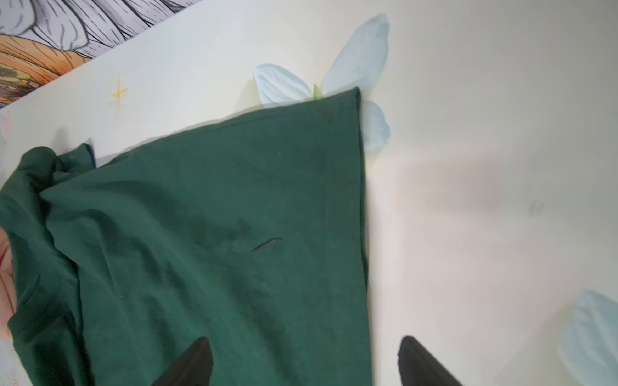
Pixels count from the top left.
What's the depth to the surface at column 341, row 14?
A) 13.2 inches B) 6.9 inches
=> B
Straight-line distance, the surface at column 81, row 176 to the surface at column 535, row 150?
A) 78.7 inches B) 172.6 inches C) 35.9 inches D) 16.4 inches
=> D
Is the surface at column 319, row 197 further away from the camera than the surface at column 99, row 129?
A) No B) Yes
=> A
